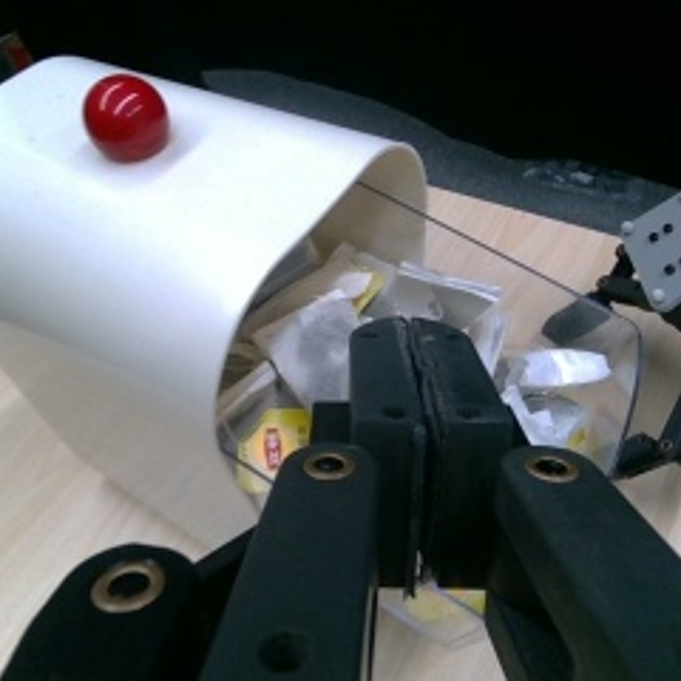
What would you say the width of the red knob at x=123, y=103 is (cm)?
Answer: That'd be about 2.3 cm.
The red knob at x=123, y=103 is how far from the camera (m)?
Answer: The red knob at x=123, y=103 sits about 0.185 m away.
